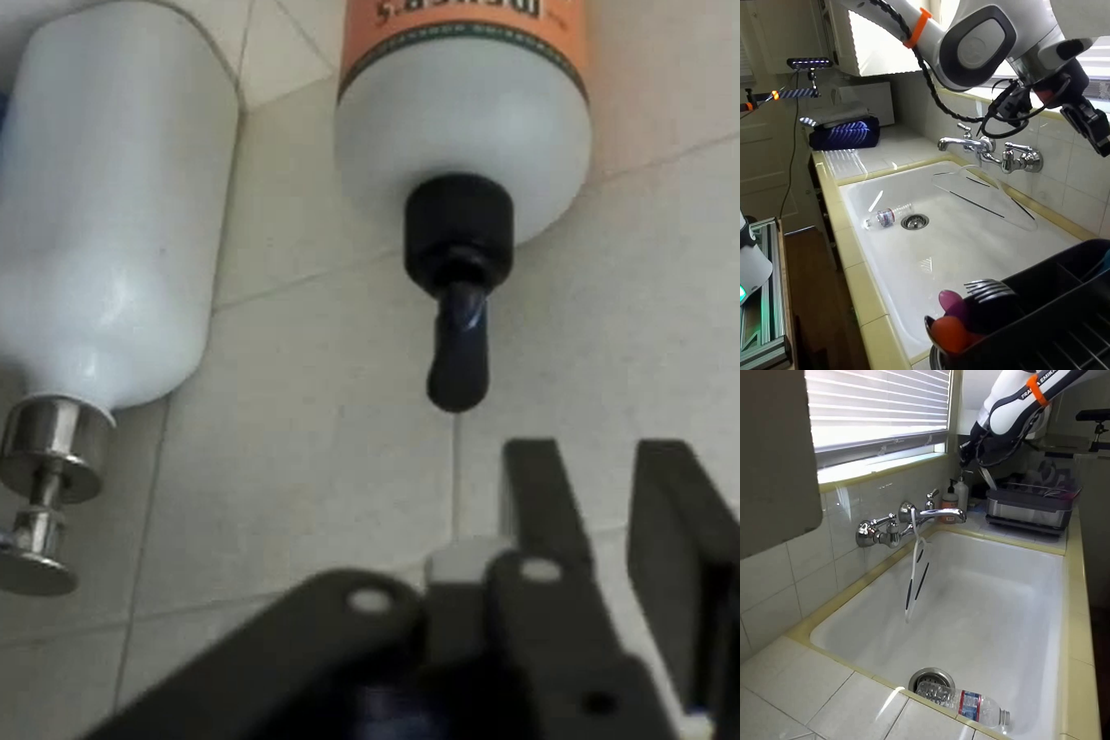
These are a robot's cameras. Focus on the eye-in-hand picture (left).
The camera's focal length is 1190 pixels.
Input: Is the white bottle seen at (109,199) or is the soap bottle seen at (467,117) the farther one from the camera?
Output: white bottle
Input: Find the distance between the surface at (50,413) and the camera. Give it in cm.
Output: 34.3
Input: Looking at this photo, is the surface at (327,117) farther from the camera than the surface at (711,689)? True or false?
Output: true
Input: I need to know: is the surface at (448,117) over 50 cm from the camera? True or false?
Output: false
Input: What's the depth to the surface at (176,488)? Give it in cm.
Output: 37.2
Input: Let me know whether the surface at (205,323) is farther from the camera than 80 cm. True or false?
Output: false
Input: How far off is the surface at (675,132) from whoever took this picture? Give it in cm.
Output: 33.5
